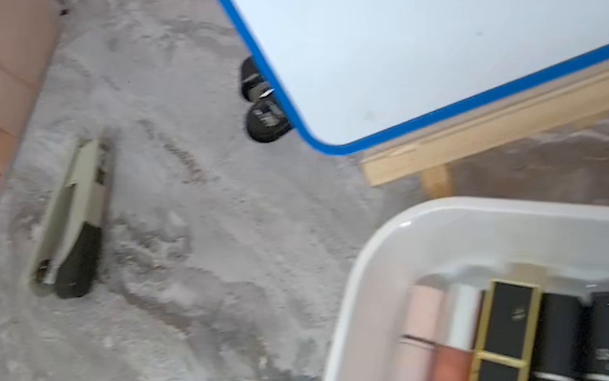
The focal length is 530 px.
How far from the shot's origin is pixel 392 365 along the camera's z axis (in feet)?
0.949

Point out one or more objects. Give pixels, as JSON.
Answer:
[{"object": "storage box", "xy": [340, 332]}]

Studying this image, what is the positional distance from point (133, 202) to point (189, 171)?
7.0 centimetres

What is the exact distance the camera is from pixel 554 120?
0.797 feet

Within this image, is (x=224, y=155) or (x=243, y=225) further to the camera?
(x=224, y=155)

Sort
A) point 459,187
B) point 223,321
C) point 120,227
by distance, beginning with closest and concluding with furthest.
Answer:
point 459,187
point 223,321
point 120,227

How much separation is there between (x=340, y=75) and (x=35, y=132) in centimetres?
52.0

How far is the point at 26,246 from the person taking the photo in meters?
0.558

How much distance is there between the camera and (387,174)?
271 mm

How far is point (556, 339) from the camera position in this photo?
25.7 cm

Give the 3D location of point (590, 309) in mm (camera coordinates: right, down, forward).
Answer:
(130, 52, 260)

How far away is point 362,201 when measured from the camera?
0.368 m

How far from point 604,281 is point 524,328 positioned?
0.142ft

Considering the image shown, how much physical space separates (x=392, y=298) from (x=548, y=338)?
0.241 feet

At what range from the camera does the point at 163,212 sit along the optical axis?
1.521ft

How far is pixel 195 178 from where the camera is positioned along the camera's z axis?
459 millimetres

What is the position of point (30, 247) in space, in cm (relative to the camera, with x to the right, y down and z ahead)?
(-31.1, 6.0, 55.5)

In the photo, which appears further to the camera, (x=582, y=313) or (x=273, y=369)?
(x=273, y=369)
